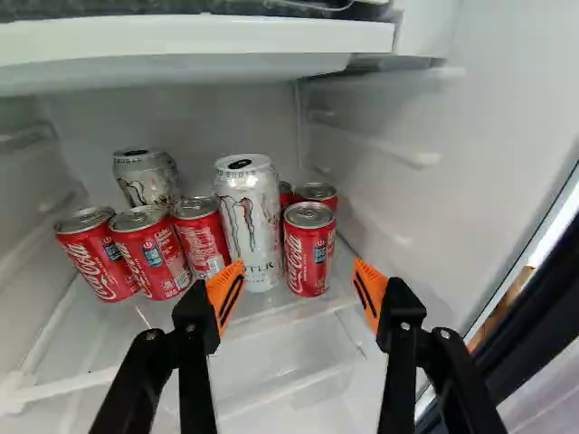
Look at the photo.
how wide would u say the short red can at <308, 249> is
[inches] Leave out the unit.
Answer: 2.1
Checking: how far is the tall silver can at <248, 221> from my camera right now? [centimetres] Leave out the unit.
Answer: 21.4
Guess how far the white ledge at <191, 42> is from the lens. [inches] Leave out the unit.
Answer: 4.3
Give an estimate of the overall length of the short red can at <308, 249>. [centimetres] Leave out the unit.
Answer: 11.3
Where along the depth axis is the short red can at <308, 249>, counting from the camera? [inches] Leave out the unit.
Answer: 8.6
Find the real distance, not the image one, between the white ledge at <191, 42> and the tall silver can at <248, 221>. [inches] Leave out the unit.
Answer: 5.5
